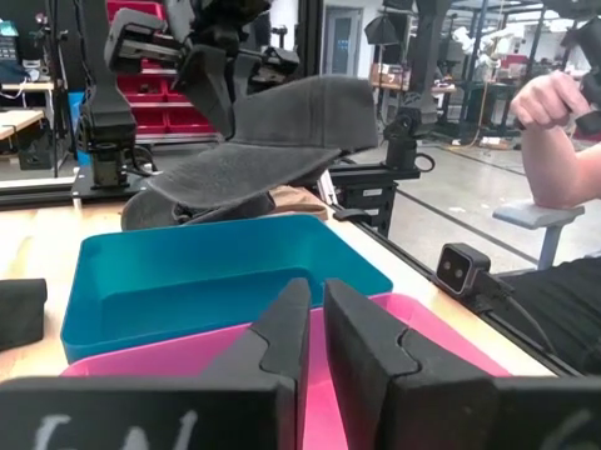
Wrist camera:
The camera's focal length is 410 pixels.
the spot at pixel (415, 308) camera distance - 31.2 cm
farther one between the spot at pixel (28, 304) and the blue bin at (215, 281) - The blue bin at (215, 281)
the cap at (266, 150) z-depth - 32.7 cm
